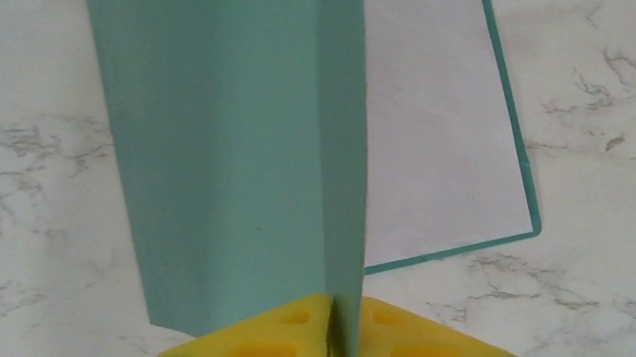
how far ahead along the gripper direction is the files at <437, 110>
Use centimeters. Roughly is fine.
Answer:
20 cm
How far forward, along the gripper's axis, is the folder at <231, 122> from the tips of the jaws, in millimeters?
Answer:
174 mm
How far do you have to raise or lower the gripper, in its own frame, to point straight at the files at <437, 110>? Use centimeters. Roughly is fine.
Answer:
down 2 cm
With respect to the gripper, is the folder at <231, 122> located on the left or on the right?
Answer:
left
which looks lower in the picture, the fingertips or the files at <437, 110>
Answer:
the fingertips
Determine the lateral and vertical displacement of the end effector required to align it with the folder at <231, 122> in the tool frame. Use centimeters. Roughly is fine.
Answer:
left 7 cm and down 2 cm
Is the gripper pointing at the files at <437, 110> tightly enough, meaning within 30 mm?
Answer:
nope
